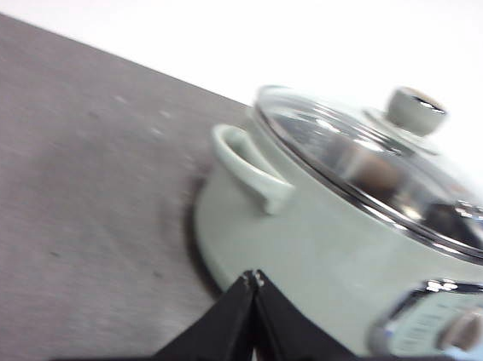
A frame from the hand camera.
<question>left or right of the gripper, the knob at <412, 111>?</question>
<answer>right</answer>
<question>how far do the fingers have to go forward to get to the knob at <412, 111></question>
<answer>Something like 17.9 centimetres.</answer>
